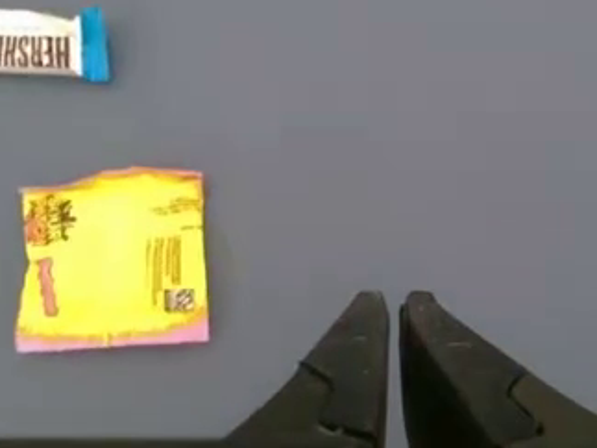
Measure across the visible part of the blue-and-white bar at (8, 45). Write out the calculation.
Physical size ≈ 2.9 cm
Edge pixels: (8, 72), (10, 9)
Apparent size = √((10 − 8)² + (72 − 9)²) = 63 px
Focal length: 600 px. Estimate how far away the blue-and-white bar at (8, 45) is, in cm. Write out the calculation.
Depth = focal length × physical size ÷ apparent size = 600 × 2.9 ÷ 63 = 27.6 cm
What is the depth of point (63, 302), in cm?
24.5
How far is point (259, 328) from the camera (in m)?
0.256
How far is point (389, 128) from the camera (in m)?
0.273
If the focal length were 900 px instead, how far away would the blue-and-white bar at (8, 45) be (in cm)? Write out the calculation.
Depth = focal length × physical size ÷ apparent size = 900 × 2.9 ÷ 63 = 41.4 cm
